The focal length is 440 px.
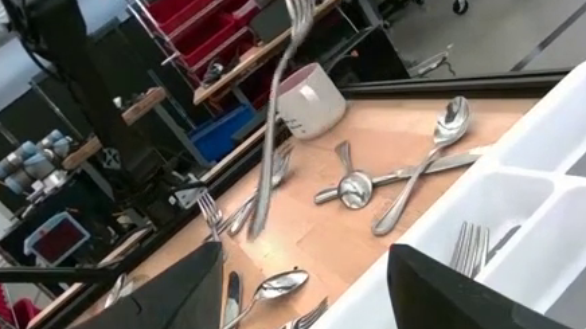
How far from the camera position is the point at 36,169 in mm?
2625

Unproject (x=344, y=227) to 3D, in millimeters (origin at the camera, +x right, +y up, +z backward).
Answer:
(51, -64, -439)

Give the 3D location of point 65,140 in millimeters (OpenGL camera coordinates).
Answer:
(-1852, 196, -3421)

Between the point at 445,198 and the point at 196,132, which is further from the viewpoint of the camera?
the point at 196,132

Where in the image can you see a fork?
(270, 130)

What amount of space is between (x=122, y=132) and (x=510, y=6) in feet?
11.565

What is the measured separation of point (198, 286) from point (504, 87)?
46.1cm

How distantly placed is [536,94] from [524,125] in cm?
13.3

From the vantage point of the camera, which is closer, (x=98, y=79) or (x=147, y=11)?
(x=98, y=79)

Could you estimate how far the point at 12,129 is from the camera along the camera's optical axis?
426.2cm

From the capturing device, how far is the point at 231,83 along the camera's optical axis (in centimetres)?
347.0

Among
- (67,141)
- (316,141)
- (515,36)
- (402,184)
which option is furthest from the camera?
(67,141)

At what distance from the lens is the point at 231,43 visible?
3948 millimetres

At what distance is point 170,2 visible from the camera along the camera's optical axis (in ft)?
12.426

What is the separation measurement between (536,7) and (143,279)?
3327 millimetres

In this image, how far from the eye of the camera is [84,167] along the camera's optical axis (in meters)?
2.746

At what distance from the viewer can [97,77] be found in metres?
0.605

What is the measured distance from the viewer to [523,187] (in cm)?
28.7
